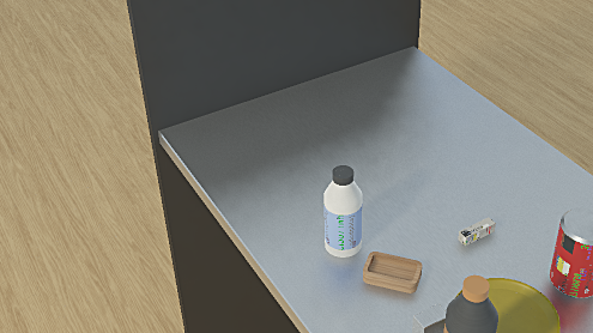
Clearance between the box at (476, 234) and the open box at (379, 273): 8.7 centimeters
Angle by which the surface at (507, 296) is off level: 0°
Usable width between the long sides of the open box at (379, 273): 3.6 centimeters
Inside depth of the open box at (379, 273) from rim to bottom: 1.2 centimeters
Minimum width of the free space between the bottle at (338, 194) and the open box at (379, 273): 2.6 centimeters
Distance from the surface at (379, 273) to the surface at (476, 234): 16.5 centimeters
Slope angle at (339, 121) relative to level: 0°
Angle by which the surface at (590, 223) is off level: 0°
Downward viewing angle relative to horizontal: 39°
